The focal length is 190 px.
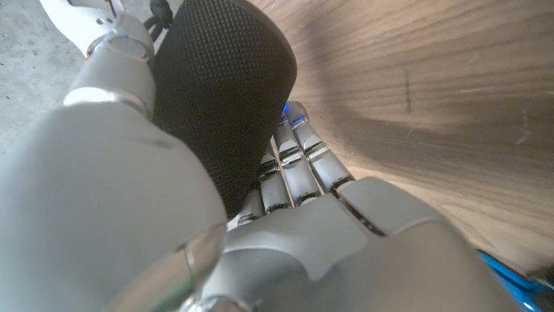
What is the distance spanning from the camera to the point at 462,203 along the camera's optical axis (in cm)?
14.8

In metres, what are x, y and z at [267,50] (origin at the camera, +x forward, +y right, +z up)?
(0.081, -0.002, 0.042)

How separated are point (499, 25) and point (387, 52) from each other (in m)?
0.058

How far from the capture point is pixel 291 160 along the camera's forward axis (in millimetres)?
103

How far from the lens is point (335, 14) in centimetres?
16.6

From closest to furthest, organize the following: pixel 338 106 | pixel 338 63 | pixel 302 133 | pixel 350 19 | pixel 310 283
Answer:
pixel 310 283 < pixel 302 133 < pixel 350 19 < pixel 338 63 < pixel 338 106

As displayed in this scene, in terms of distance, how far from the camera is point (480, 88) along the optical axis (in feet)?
0.364

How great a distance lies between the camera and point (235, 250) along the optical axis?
6.3cm

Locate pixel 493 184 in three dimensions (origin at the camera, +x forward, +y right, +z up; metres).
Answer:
(0.126, 0.143, -0.014)

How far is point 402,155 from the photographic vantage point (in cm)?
17.4

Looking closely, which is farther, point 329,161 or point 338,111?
point 338,111

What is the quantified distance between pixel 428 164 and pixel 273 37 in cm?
15.5

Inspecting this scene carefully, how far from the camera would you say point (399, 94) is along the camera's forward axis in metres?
0.151

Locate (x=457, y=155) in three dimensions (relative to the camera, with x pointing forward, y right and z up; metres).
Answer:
(0.136, 0.130, 0.003)

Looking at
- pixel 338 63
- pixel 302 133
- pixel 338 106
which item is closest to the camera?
pixel 302 133

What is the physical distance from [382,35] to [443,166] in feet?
0.334

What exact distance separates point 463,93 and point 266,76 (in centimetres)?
12.4

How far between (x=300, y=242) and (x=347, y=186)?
0.031 m

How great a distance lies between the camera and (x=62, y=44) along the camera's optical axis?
560mm

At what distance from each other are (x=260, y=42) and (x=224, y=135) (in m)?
0.039

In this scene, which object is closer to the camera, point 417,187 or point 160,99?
point 160,99

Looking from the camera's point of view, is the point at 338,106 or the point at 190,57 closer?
the point at 190,57

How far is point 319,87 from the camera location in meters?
0.226
